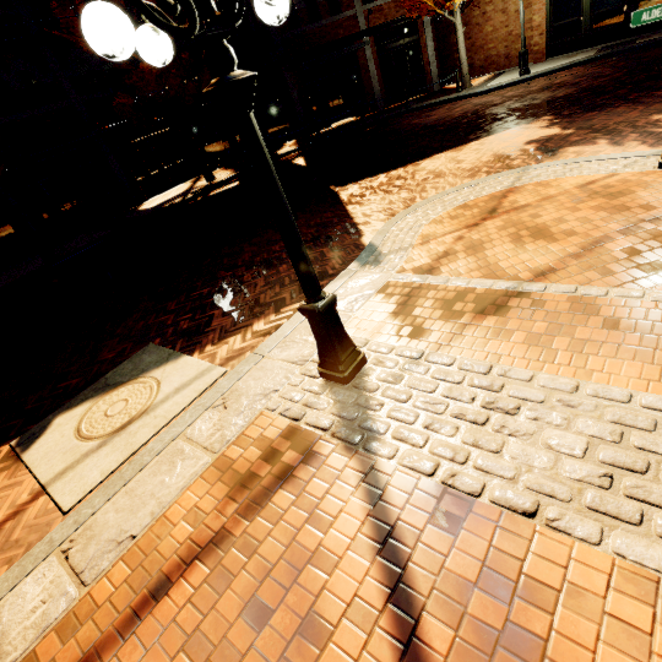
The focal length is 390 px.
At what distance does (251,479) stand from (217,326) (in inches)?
127

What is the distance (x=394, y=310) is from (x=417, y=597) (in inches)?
119

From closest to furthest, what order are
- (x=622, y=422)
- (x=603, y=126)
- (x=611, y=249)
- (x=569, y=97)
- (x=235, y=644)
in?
(x=235, y=644), (x=622, y=422), (x=611, y=249), (x=603, y=126), (x=569, y=97)

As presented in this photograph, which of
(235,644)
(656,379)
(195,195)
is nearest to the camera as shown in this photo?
(235,644)

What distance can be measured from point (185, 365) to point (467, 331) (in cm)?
366

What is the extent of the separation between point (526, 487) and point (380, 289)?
10.4ft

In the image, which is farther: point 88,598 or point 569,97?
point 569,97

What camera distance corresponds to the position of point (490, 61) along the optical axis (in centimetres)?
1818

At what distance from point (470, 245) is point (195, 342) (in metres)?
4.17

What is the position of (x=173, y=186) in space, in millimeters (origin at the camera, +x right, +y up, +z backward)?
(-7367, 6818, -19024)

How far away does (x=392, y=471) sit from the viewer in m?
2.92

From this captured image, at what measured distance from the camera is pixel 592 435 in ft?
8.47

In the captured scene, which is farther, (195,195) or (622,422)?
(195,195)

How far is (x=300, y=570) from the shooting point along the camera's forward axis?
2567 mm

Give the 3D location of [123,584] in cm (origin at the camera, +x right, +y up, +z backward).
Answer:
(-149, -183, -294)

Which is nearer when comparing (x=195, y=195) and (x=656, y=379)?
(x=656, y=379)

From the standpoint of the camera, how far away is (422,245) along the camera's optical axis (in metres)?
5.87

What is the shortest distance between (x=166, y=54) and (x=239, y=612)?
3.78m

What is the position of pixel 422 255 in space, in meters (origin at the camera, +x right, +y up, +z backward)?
(1.33, 1.09, -5.56)

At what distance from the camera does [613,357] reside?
3072mm

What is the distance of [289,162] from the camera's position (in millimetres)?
16204

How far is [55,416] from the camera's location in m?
5.39

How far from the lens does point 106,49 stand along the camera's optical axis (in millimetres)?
2093
